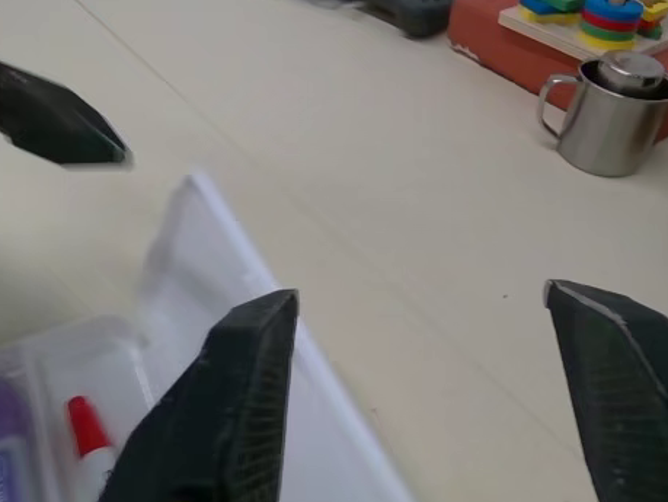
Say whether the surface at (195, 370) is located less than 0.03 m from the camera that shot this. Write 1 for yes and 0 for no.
0

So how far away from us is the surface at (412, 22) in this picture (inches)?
23.4 in.

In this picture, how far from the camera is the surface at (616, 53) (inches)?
16.8 in.

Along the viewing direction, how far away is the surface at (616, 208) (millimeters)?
412 mm.

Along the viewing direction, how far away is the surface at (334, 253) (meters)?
0.356 m.

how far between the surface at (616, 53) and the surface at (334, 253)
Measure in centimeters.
27.8 cm.

